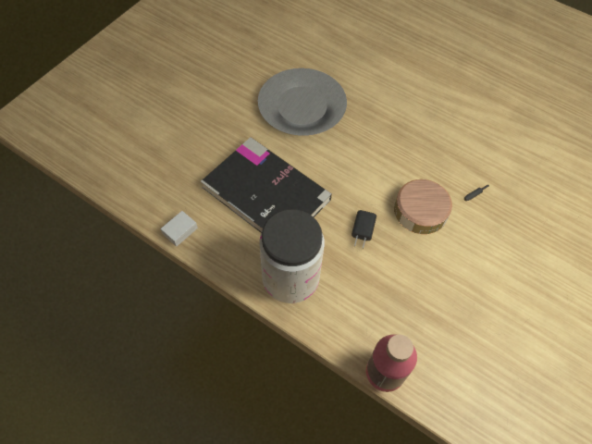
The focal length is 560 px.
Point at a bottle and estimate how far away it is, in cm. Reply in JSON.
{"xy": [391, 363], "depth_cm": 66.8}
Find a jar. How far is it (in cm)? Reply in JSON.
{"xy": [291, 255], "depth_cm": 69.2}
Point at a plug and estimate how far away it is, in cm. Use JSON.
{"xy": [363, 226], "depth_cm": 85.1}
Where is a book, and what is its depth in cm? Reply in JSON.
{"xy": [263, 185], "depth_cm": 88.2}
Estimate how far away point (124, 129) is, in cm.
95.7
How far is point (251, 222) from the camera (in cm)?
86.2
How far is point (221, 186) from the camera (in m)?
0.88
